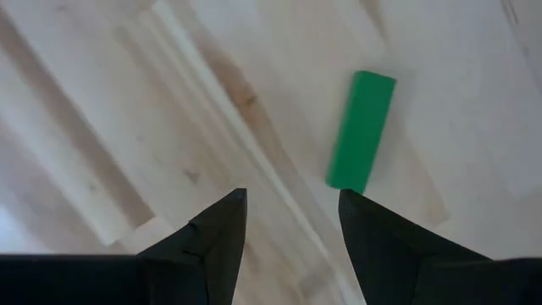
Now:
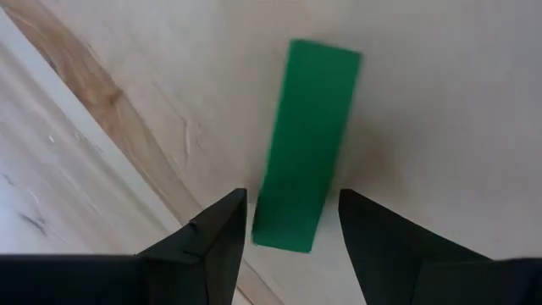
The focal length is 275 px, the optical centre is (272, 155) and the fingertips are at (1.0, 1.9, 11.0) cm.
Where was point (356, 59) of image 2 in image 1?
[392, 85]
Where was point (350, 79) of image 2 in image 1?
[387, 99]
